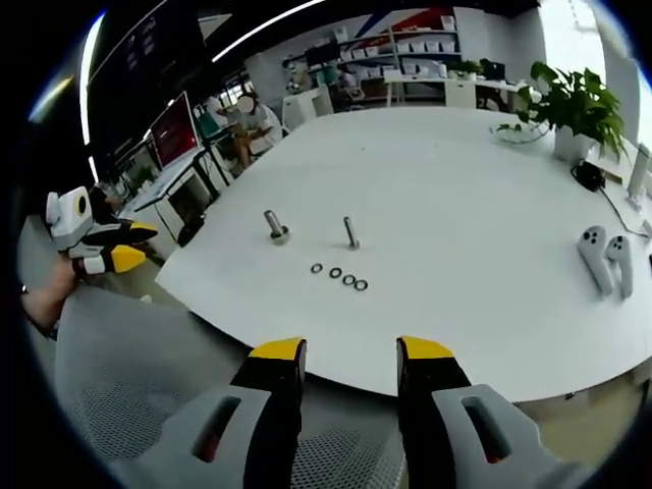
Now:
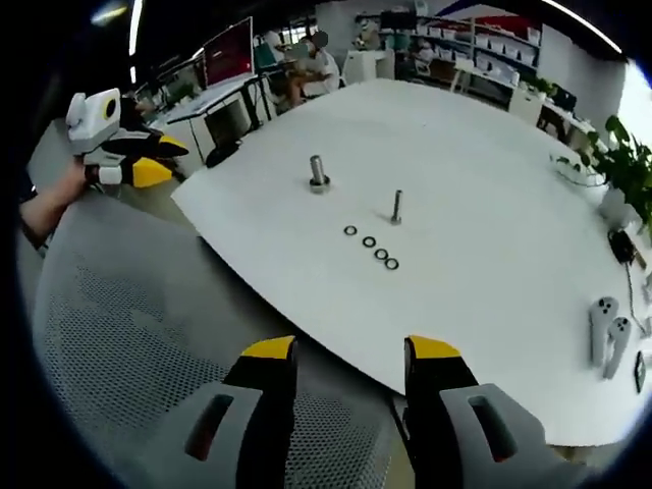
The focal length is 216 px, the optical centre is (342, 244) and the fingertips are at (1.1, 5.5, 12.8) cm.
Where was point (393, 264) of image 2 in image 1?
[362, 285]
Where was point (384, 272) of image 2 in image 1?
[355, 295]
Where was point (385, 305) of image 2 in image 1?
[365, 323]
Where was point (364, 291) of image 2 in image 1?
[342, 317]
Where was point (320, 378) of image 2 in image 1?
[323, 407]
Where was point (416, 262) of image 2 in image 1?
[383, 275]
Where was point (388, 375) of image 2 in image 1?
[386, 383]
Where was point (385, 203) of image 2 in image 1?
[342, 233]
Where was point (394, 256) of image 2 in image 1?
[362, 277]
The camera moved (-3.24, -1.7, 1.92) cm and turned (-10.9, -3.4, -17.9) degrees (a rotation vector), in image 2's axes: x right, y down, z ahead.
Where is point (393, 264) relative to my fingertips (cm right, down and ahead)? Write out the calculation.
In image 1: (362, 285)
Lens distortion: small
With the camera's turn undone = (362, 285) rotated by (10.9, 3.4, 17.9) degrees = (367, 250)
Shift in x = 367 - 393 = -26 px
Pixels from centre = 367 - 342 = 25 px
Depth = (focal length × move right - pixels from centre × move ahead) / shift = (216 × (-3.24) - 25 × 1.92) / (-26) = (-699.84 - 48) / (-26) = -747.84 / (-26) = 28.8 cm
Right of the camera ≈ 7.0 cm
Down from the camera ≈ 2.7 cm
From the fingertips = (right, down, depth) - fingertips = (7.0, 2.7, 28.8) - (1.1, 5.5, 12.8) = (5.9, -2.8, 16.0) cm
Would the fingertips close on that exact spot? no
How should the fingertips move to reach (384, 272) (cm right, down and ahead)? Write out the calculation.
In image 1: (355, 295)
Lens distortion: small
With the camera's turn undone = (355, 295) rotated by (10.9, 3.4, 17.9) degrees = (358, 257)
Shift in x = 358 - 384 = -26 px
Pixels from centre = 358 - 342 = 16 px
Depth = (focal length × move right - pixels from centre × move ahead) / shift = (216 × (-3.24) - 16 × 1.92) / (-26) = (-699.84 - 30.72) / (-26) = -730.56 / (-26) = 28.1 cm
Right of the camera = (x - centre x) × depth / focal length = (384 - 342) × 28.1 / 216 = 5.5 cm
Down from the camera = (y - centre y) × depth / focal length = (272 - 244) × 28.1 / 216 = 3.6 cm
From the fingertips = (right, down, depth) - fingertips = (5.5, 3.6, 28.1) - (1.1, 5.5, 12.8) = (4.4, -1.9, 15.3) cm
Would the fingertips close on that exact spot? no
